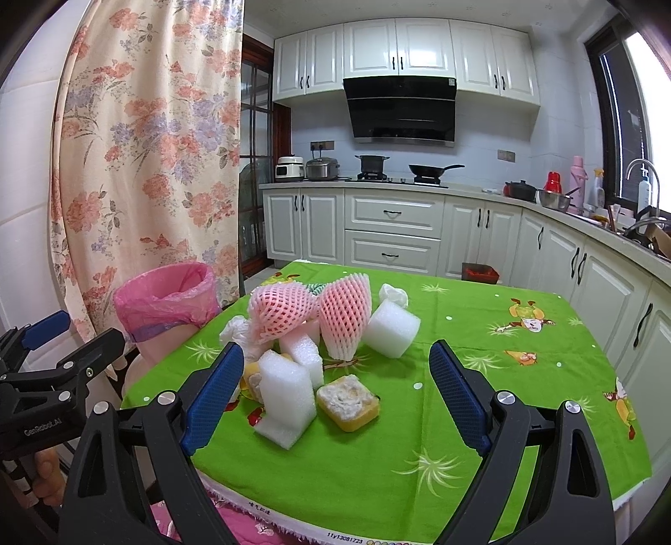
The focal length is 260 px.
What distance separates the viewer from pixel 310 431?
258 millimetres

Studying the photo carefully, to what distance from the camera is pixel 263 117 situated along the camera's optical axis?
2169 mm

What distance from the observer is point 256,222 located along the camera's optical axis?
2.410m

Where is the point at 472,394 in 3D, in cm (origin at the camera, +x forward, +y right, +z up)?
(7.8, 4.9, -4.2)

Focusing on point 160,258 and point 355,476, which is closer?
point 355,476

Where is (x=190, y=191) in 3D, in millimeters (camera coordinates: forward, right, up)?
(676, -452, 266)

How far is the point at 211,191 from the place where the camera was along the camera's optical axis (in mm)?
761

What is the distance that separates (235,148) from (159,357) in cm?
75.3

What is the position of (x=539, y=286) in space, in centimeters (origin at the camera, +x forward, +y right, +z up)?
(109.4, 110.0, -5.0)

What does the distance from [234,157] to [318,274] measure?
22.03 inches

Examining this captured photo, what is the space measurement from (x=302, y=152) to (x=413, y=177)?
115.1 cm

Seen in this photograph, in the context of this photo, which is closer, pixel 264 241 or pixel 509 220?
pixel 509 220

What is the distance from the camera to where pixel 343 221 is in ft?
6.451

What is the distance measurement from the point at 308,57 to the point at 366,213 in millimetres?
1579

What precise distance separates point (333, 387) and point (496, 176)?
233.6 cm

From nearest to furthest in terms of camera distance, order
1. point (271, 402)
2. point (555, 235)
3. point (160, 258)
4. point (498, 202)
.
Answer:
point (271, 402) < point (160, 258) < point (555, 235) < point (498, 202)

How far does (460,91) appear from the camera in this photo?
146.0 cm

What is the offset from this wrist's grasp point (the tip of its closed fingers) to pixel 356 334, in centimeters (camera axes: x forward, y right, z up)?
(21.1, 2.5, -4.0)

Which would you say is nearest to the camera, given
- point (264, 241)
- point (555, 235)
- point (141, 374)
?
point (141, 374)

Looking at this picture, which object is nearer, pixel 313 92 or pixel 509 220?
pixel 509 220

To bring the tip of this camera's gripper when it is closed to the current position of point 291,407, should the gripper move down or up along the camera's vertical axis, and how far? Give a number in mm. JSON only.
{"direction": "down", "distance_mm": 98}

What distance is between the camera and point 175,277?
564 millimetres

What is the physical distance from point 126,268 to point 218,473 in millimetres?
590

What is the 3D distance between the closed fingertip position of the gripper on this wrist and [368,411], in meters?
0.176

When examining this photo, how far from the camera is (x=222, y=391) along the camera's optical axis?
91mm

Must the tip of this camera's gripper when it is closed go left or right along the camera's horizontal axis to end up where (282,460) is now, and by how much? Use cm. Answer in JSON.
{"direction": "left", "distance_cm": 6.0}

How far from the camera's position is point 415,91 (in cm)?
157.9
